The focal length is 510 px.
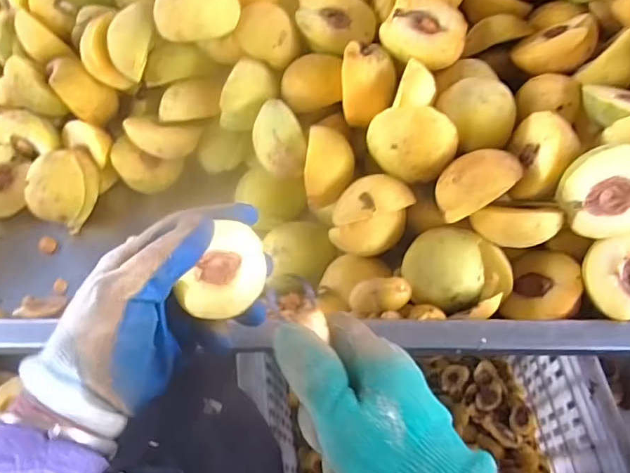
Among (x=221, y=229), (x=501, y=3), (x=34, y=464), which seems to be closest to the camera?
(x=34, y=464)

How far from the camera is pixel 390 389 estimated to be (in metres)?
0.238

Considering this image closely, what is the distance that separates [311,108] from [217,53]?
0.102 meters

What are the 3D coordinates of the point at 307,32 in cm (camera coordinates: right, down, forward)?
(-0.5, -17.3, 43.5)

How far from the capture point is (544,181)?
0.346 meters

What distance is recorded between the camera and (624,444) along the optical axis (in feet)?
1.478

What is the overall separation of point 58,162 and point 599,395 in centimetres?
55.3

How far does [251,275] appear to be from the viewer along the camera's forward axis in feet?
1.085

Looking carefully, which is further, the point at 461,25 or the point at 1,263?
the point at 1,263

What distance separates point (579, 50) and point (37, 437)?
0.443 m

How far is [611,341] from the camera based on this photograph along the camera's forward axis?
336mm

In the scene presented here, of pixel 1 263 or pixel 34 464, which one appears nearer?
pixel 34 464

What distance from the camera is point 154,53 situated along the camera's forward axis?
466 millimetres

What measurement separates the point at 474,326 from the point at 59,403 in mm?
250

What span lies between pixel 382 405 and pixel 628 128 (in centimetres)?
25.8

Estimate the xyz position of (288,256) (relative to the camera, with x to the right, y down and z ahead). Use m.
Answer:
(-0.021, 0.017, 0.417)

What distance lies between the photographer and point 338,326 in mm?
273

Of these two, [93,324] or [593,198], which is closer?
[93,324]

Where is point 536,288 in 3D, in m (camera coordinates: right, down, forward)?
(0.166, 0.039, 0.371)

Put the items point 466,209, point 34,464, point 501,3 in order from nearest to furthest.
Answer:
point 34,464 < point 466,209 < point 501,3

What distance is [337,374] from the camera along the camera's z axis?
0.789 feet

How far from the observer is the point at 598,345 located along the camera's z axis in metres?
0.337

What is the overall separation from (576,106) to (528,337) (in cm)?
18.5
